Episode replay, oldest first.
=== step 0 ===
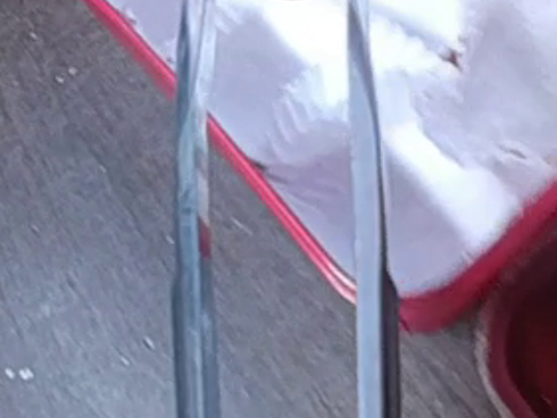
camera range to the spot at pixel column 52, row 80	242mm
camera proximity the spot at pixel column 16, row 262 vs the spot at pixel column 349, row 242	the spot at pixel column 349, row 242
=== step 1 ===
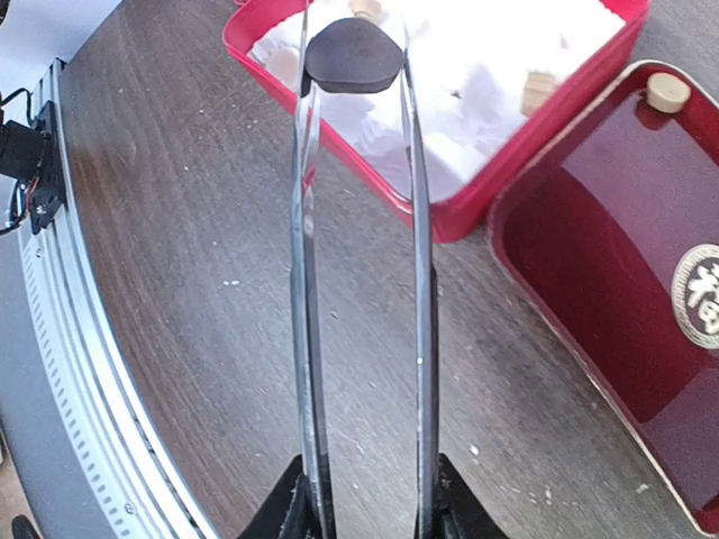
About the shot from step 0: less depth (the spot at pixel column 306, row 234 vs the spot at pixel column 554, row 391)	the spot at pixel column 306, row 234
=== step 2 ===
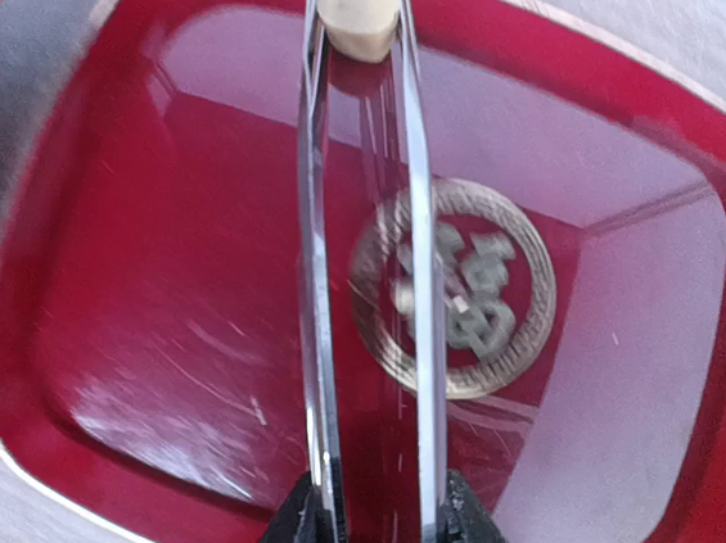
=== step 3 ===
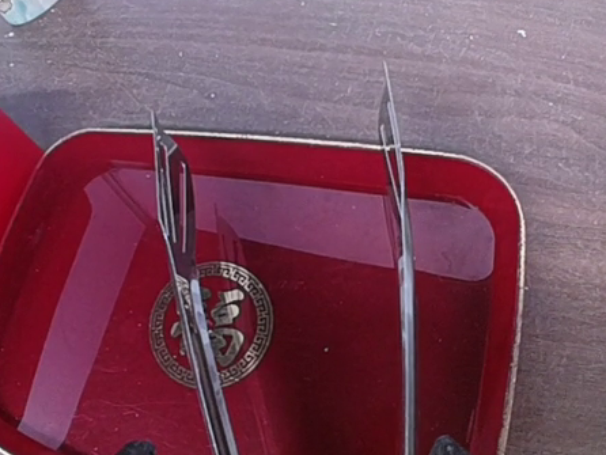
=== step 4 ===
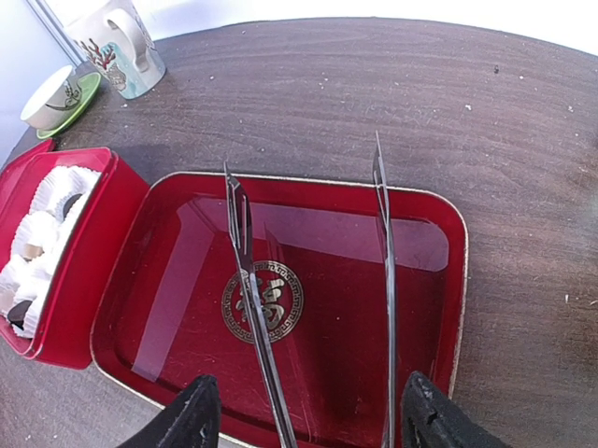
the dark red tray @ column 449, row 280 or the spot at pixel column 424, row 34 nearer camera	the dark red tray @ column 449, row 280
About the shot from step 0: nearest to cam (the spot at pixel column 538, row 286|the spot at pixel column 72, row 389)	the spot at pixel column 538, row 286
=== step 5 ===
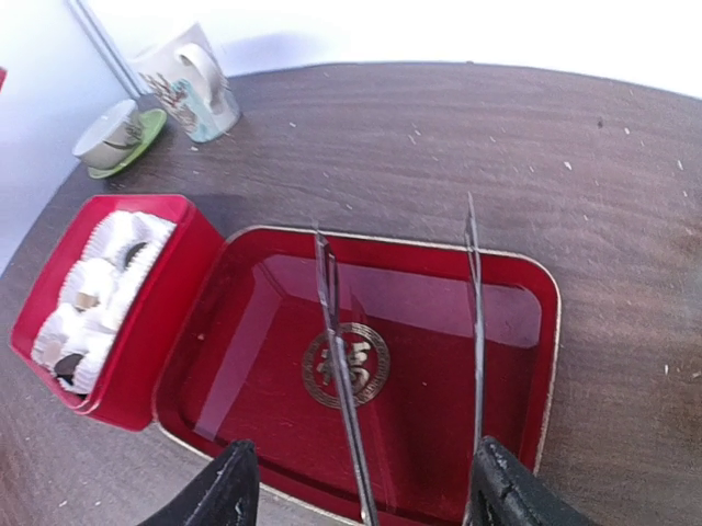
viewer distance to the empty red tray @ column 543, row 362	185mm
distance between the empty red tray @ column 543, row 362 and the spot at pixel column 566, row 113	242mm
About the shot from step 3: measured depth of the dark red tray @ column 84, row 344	192mm
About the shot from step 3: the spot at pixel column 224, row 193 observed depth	214mm
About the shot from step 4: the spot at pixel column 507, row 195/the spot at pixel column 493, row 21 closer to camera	the spot at pixel column 507, row 195
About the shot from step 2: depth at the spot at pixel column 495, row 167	115mm
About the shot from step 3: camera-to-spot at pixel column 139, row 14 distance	299mm
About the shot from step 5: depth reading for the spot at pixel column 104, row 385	194mm
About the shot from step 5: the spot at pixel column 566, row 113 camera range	293mm
